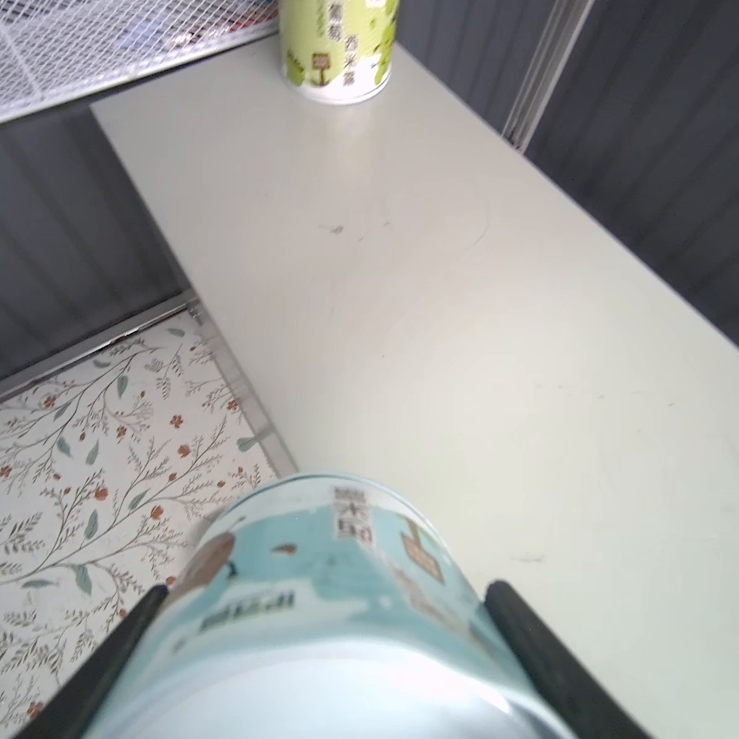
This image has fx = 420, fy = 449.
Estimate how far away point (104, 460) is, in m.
0.525
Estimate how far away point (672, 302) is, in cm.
21.2
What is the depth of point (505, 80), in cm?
69.6
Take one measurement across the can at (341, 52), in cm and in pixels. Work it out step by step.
Actual size ~ 6.9 cm
Edges: (281, 52), (391, 52)
Apparent size = 391 - 281 = 110 px
